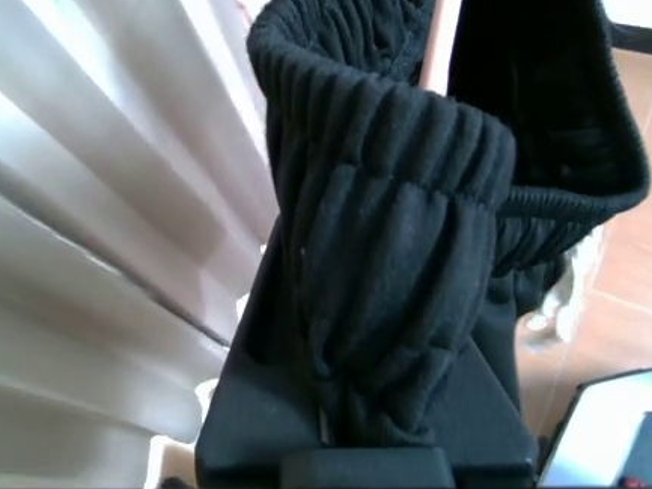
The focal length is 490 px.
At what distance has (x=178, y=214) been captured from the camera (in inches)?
38.30

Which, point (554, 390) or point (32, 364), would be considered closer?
point (32, 364)

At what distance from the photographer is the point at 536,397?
1191mm

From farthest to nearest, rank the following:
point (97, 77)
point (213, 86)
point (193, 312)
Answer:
1. point (193, 312)
2. point (213, 86)
3. point (97, 77)

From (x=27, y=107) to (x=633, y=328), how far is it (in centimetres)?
133.5

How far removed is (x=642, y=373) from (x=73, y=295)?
103.1 cm

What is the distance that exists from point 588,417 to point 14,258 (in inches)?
39.77

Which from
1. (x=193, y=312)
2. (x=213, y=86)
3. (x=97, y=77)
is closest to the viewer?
(x=97, y=77)

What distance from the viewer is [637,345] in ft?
3.943

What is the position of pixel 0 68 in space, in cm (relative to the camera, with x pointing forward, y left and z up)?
(55.0, 38.3, 20.8)

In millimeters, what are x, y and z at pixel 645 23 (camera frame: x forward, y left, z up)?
(1496, -952, 663)

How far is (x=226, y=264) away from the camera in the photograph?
121.0 cm

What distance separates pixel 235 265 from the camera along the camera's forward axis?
1250mm

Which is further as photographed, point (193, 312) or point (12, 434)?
point (193, 312)

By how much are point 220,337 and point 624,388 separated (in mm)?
900

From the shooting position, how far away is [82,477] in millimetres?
968

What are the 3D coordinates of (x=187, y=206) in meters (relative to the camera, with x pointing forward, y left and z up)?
(0.990, 0.284, 0.077)

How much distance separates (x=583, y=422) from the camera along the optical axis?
92.9 cm

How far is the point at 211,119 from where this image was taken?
938 mm

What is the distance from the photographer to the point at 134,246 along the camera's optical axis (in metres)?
0.893

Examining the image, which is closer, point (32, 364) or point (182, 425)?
point (32, 364)

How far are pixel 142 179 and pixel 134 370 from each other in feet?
1.403

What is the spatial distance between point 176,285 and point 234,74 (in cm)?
45.9
